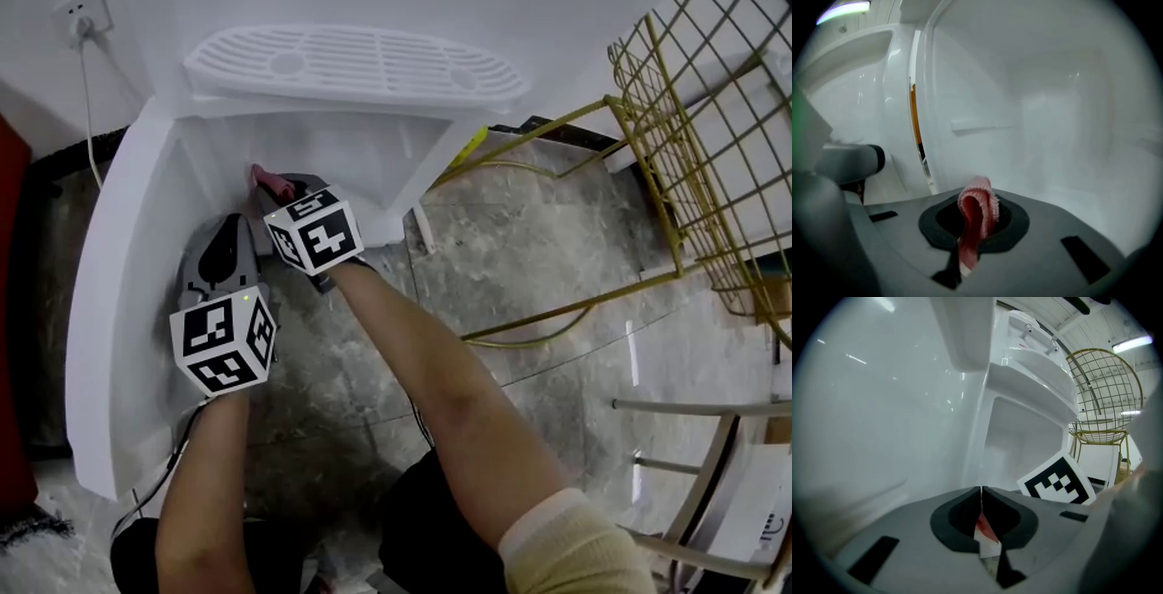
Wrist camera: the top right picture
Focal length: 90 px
Let me know the depth of point 954,135.
1: 43 mm
2: 93 mm
2

What distance is point 1031,75 from the camera at?
1: 32 mm
2: 121 mm
3: 63 mm
2

distance camera point 983,159
1: 128 mm
2: 75 mm
3: 370 mm
4: 218 mm
1

how far between point 954,135 and point 903,186
1: 89 mm
2: 61 mm
1

Depth of point 950,77 from the viewer?
1: 79 mm
2: 47 mm
1

farther from camera: point 903,186 than point 1035,190?
1: No
2: Yes
1

How far apart, point to point, are point 950,77 and point 1035,190?
1: 239 mm
2: 862 mm
3: 1639 mm
4: 454 mm
1

How far away from the viewer does point 906,146 sit?
1: 173 mm
2: 366 mm
3: 38 mm
4: 81 mm
4

